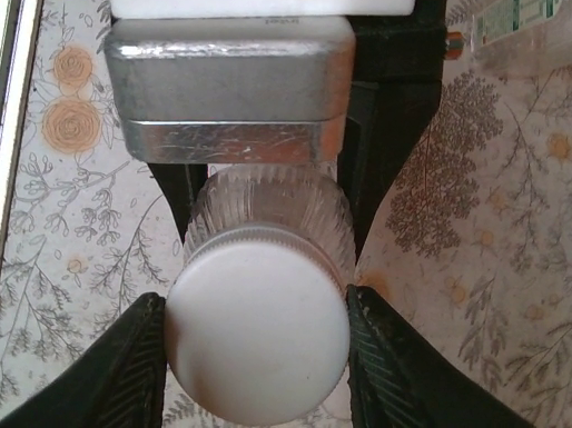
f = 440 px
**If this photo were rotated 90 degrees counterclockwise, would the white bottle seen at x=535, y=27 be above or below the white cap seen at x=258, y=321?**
Above.

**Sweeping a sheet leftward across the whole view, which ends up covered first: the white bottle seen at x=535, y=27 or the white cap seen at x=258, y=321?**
The white bottle.

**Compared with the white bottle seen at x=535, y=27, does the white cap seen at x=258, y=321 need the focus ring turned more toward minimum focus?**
Yes.

